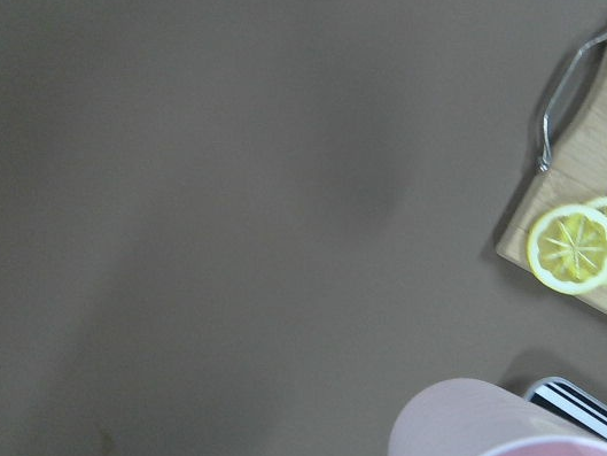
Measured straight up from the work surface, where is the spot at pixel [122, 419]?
around 0.0 cm
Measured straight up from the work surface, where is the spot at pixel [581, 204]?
around 2.1 cm
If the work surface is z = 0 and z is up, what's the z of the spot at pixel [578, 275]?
around 2.4 cm
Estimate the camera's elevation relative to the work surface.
around 34.9 cm
